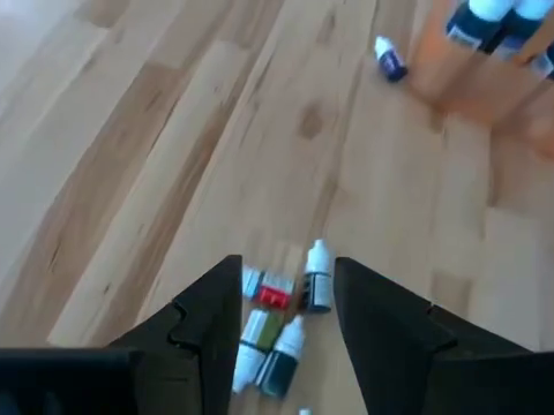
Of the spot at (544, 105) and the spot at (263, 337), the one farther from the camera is the spot at (544, 105).
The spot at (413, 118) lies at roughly 335mm from the camera.
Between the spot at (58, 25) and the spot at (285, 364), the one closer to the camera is the spot at (285, 364).
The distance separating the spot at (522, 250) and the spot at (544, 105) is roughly 115mm.
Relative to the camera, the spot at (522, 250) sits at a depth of 295mm.
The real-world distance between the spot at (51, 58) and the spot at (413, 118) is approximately 312mm.
